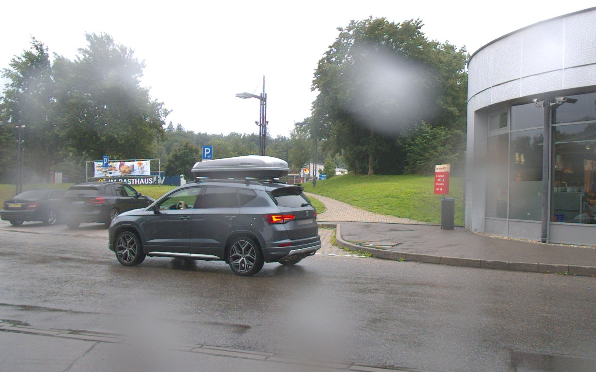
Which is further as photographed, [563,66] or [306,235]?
[563,66]

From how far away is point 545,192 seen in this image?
13.8 m

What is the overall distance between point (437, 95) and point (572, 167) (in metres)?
26.1

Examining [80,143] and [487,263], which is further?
[80,143]

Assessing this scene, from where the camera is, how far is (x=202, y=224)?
9608 mm

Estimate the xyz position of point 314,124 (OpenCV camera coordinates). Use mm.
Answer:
(1377, -4806, 44313)

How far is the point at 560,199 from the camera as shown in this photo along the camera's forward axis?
14.2 meters

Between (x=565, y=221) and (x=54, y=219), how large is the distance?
1856 cm

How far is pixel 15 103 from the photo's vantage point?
52.8 m

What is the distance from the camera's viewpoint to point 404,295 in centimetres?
762

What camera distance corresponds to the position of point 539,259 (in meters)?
10.2

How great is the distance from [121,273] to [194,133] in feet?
52.8

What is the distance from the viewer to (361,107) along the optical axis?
149 feet

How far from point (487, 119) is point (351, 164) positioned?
37.3m

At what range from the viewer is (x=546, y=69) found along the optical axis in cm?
1365

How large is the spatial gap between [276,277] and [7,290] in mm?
4049

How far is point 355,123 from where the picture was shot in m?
45.3

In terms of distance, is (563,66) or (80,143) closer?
(563,66)

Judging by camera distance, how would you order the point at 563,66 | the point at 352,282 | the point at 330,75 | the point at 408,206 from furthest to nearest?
the point at 330,75 → the point at 408,206 → the point at 563,66 → the point at 352,282

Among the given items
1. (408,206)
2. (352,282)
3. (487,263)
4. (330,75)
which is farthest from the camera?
(330,75)

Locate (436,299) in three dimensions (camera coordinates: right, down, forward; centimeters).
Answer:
(190, 148, 738)

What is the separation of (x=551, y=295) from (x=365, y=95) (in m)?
41.3

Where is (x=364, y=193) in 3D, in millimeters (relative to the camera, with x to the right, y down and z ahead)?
(3941, 421, 31849)
